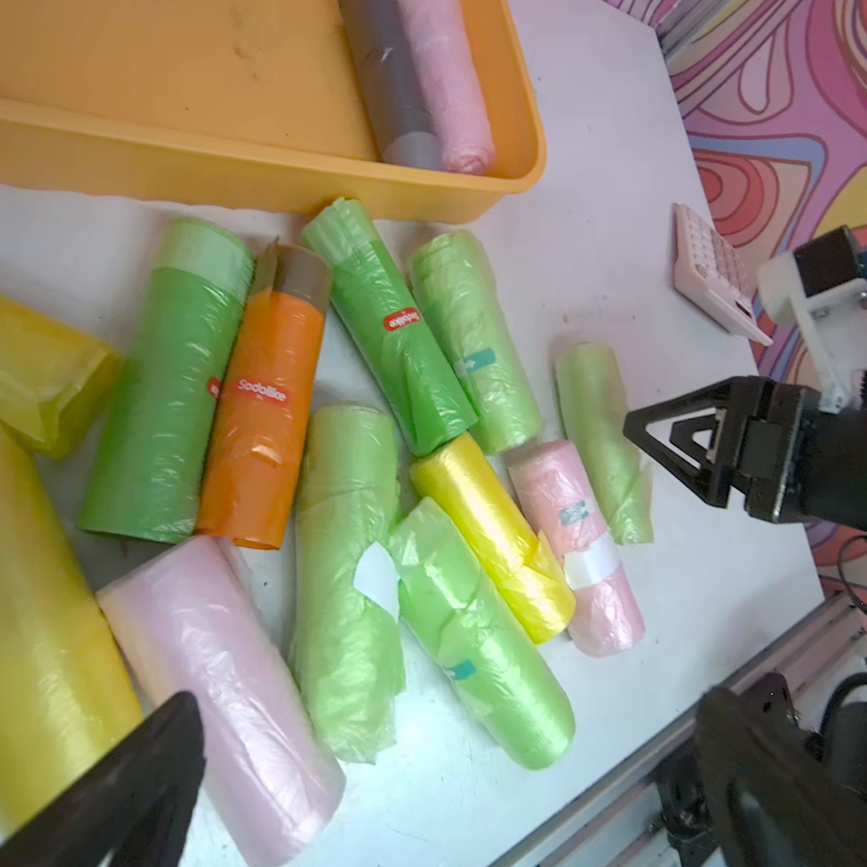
- Is the orange roll at (265,401) within 5 cm of the gripper's line of approach?
- no
- In 3D, how far are the fingertips from the pink roll at (181,612), in centimeters?
- 15.0 cm
- What's the remaining forward stroke to the green roll at (464,624), in centimeters?
- 13.5 cm
- How far forward until the jaws are level with the orange roll at (265,401), in centimeters?
- 16.1 cm
- Relative to my fingertips, how far to the side is the green roll at (464,624), in centimeters?
- right 1.1 cm
